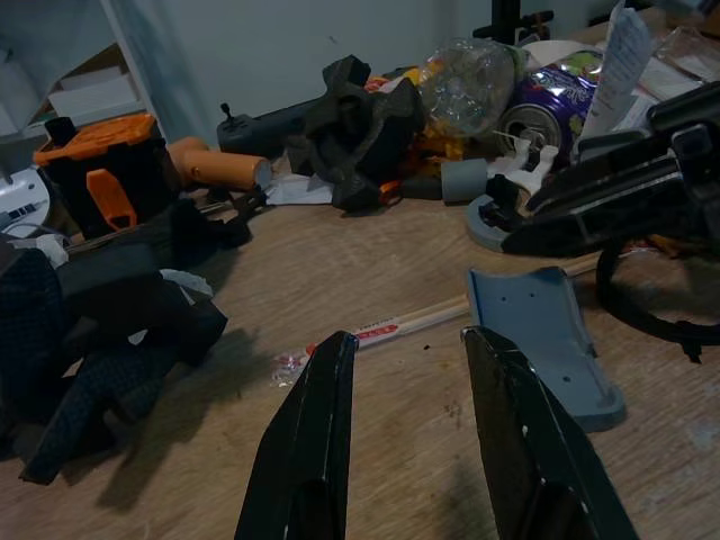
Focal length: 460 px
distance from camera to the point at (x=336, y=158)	13.4in
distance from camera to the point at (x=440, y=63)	12.8in
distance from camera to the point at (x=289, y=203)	14.5in
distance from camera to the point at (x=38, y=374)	6.9in
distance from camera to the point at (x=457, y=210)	12.7in
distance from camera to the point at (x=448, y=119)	12.4in
